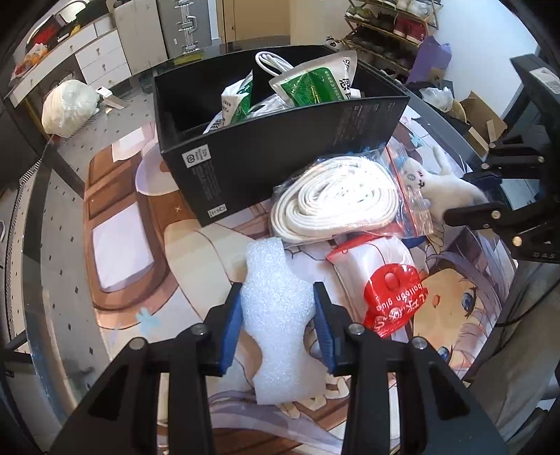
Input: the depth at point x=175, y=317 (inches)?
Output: That's 4.6 inches.
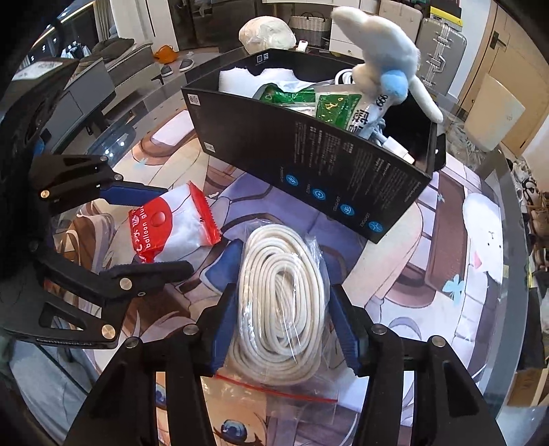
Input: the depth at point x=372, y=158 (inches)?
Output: That's 3.4 inches.
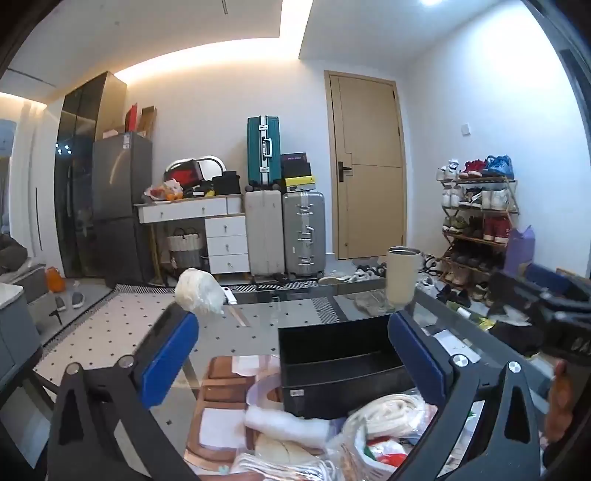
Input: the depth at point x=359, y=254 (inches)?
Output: That's 95.4 inches.
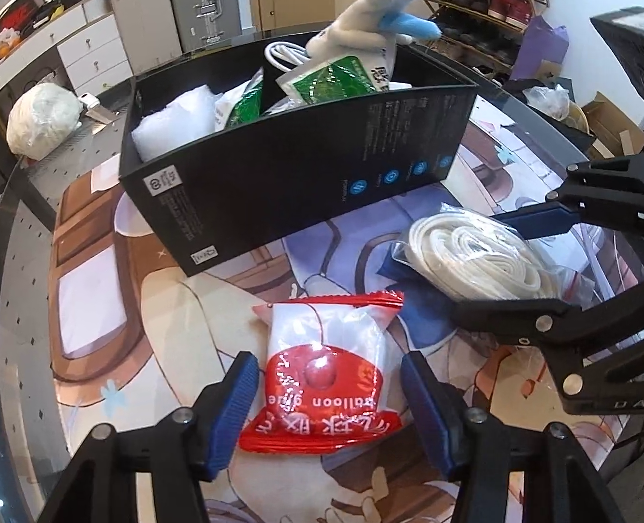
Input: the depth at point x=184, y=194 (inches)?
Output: That's 4.1 inches.
